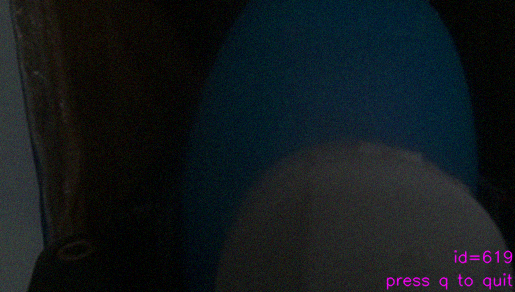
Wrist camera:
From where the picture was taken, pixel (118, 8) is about 8.7 centimetres away.
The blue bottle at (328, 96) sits 7.0 centimetres from the camera.
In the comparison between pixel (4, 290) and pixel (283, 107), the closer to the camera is pixel (283, 107).
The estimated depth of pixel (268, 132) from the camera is 7.1 centimetres.
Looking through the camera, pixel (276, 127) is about 7.0 centimetres away.
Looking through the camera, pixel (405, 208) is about 5.6 centimetres away.
